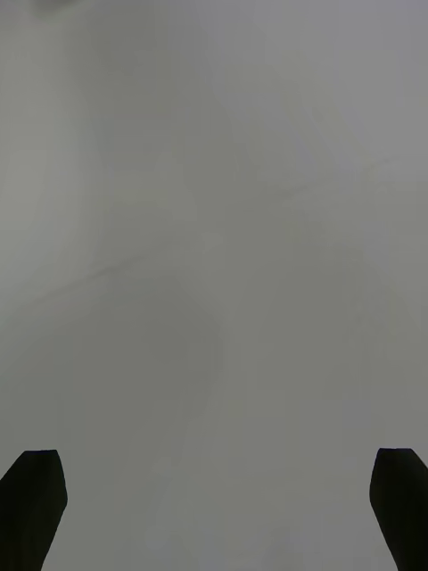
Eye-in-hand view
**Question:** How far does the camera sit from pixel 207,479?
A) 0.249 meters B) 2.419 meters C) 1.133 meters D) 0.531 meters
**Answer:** A)

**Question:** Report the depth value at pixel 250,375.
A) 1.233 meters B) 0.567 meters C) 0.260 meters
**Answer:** C)

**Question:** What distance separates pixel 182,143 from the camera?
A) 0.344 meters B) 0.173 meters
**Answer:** A)

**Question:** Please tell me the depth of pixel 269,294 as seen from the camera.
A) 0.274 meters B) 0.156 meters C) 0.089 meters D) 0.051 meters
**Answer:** A)

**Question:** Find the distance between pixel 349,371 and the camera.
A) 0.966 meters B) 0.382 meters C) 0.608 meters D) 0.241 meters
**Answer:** D)

